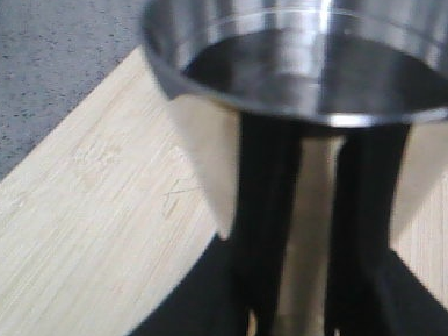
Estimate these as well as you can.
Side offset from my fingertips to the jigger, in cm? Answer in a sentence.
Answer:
That's 0.5cm to the right.
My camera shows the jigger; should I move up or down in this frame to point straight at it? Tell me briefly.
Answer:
Up from the camera's view.
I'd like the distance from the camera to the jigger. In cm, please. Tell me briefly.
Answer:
Depth: 9.6cm.
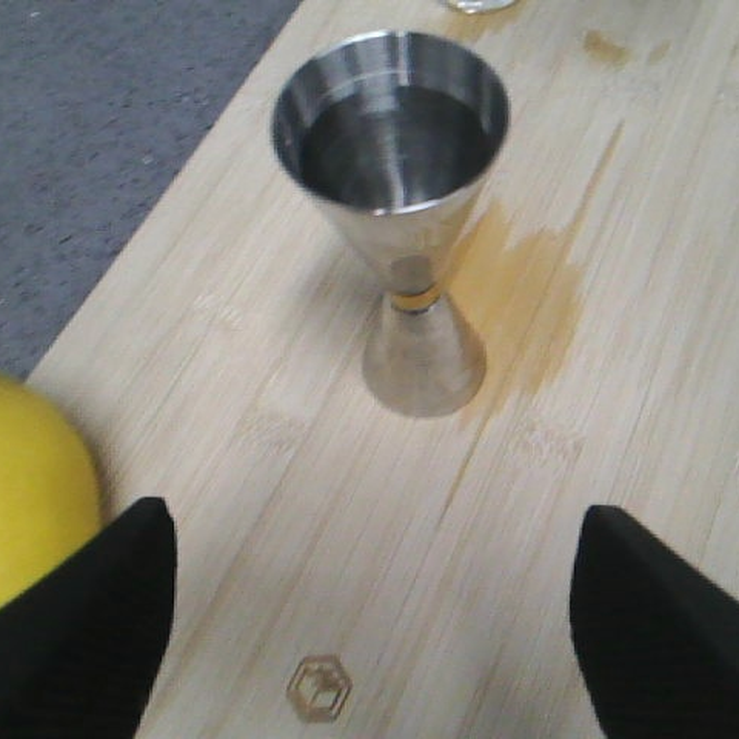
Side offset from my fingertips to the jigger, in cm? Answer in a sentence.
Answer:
That's 0.4cm to the right.
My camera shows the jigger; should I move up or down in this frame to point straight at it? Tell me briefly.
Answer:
Up from the camera's view.
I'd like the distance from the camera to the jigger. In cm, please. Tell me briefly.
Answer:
Depth: 16.5cm.
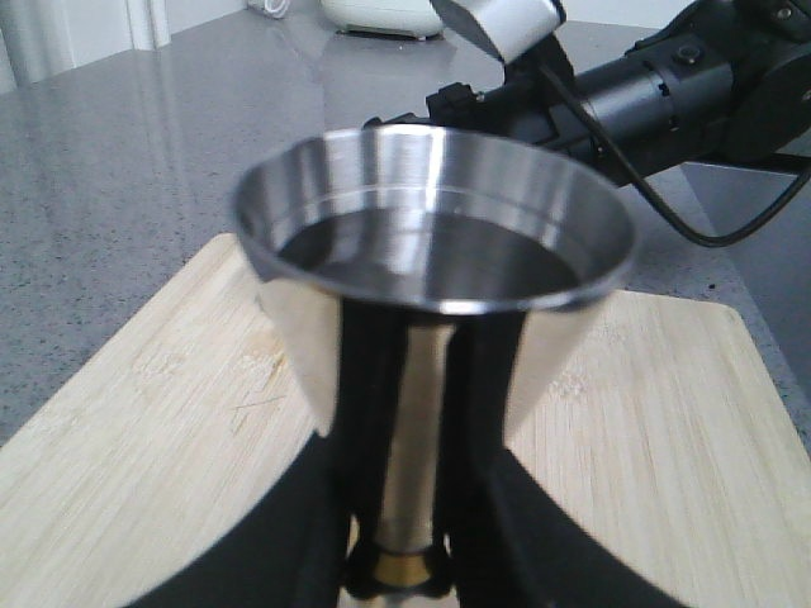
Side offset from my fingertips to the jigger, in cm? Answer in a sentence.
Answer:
That's 0.5cm to the right.
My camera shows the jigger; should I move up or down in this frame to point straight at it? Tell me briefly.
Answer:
Up from the camera's view.
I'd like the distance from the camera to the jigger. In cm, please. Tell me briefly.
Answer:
Depth: 9.6cm.
